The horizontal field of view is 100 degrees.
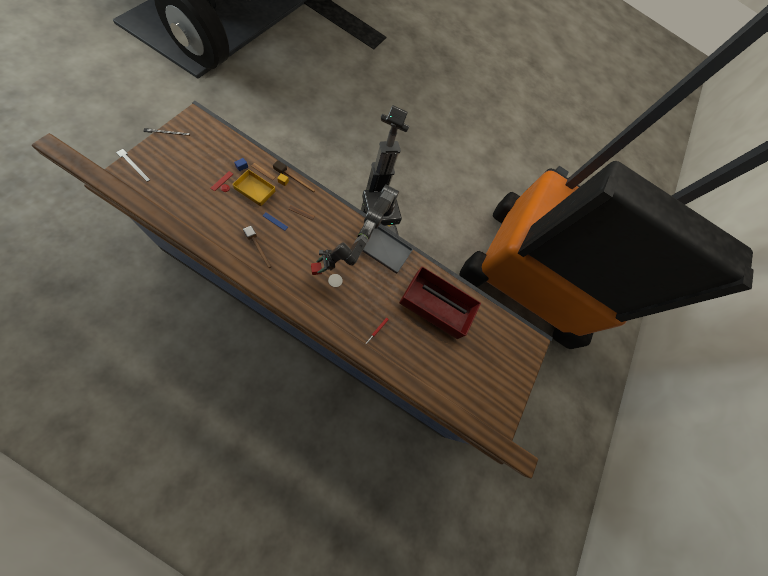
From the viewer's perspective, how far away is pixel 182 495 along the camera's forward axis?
2.33 meters

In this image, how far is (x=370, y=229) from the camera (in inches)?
77.71

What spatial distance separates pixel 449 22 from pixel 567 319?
4.60 m

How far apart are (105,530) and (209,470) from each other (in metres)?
0.65

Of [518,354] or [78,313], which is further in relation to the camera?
[78,313]

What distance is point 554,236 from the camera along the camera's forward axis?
2.36m

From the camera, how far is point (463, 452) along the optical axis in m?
2.83

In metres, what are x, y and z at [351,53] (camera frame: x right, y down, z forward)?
(-0.414, -2.989, 4.129)

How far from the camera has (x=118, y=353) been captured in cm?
253.5

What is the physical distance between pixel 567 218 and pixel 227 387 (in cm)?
282.1

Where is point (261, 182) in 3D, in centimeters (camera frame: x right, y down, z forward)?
(-83.5, -71.9, 220.9)

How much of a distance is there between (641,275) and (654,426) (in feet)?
5.18

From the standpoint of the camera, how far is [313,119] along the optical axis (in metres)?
3.67

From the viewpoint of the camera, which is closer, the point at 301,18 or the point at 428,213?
the point at 428,213

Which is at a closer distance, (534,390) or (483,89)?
(534,390)

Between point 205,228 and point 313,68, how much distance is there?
9.738 feet

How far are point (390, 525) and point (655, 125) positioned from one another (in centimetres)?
649.2

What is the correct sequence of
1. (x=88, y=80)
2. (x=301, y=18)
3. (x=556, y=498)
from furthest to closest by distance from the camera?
(x=301, y=18) > (x=88, y=80) > (x=556, y=498)

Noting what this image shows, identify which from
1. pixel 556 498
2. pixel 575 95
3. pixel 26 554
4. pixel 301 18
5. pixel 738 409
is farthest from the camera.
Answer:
pixel 575 95

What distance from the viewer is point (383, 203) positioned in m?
2.18

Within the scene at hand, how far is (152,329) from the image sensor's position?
103.89 inches

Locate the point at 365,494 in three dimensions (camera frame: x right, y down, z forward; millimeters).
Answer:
(-147, 1641, 2574)

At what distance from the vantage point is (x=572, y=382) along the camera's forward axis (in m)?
3.27
